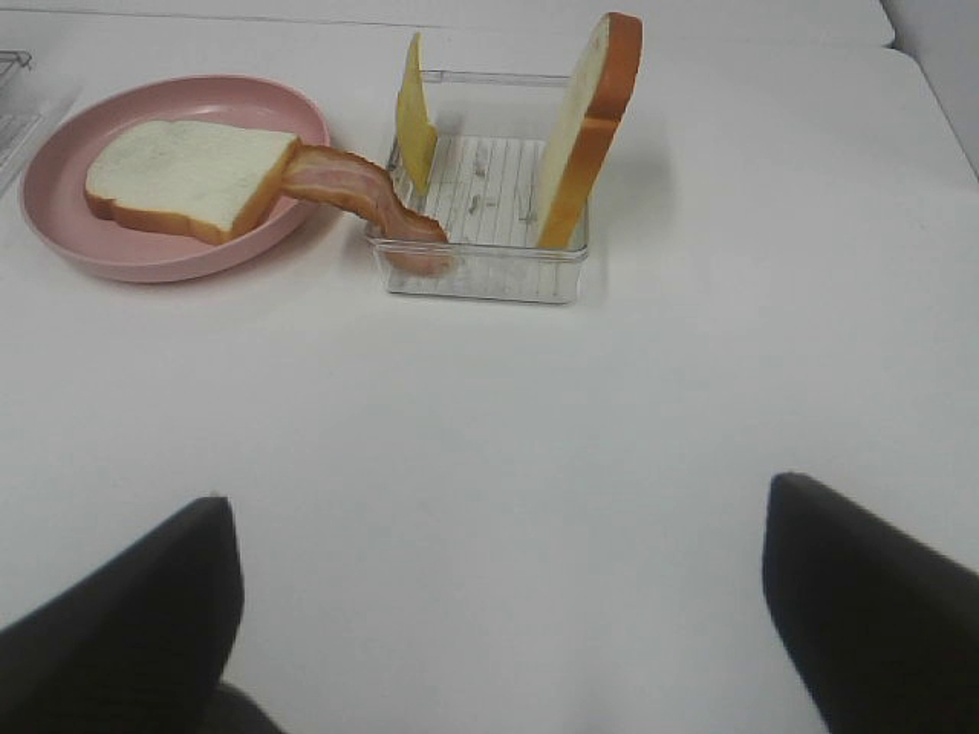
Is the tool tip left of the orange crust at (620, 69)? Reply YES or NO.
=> YES.
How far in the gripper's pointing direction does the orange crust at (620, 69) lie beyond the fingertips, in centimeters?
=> 32.5 cm.
